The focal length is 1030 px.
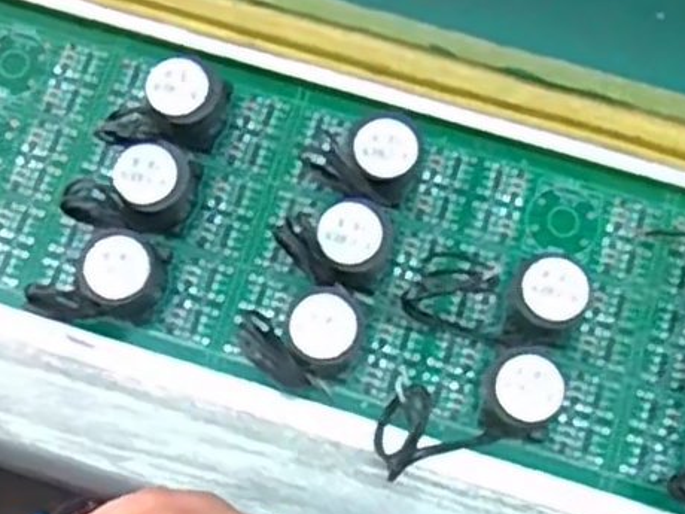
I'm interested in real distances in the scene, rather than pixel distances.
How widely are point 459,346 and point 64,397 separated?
0.427ft

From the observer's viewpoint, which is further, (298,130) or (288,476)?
(298,130)

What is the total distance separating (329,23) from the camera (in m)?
0.360

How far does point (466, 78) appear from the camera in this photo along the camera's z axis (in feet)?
1.173

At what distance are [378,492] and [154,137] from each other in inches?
5.33

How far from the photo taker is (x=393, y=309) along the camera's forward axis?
1.141 ft

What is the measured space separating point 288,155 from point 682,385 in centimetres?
15.5

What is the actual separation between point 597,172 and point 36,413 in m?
0.206

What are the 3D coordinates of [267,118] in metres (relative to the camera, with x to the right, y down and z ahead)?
(-0.027, -0.049, 0.365)

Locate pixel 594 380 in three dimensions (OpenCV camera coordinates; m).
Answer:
(0.084, 0.041, 0.342)

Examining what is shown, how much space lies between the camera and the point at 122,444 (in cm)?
32.5

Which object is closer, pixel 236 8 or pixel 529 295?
pixel 529 295

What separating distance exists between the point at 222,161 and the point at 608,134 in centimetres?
13.5

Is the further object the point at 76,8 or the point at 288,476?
the point at 76,8

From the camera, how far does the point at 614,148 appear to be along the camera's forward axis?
35.9 cm

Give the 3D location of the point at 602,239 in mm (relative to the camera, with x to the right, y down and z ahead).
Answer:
(90, -6, 355)

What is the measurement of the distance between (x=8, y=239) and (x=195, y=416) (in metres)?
0.094

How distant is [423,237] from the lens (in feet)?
1.166

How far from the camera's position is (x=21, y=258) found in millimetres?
355

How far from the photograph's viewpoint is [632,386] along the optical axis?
1.123 ft

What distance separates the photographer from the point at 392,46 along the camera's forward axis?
14.06 inches
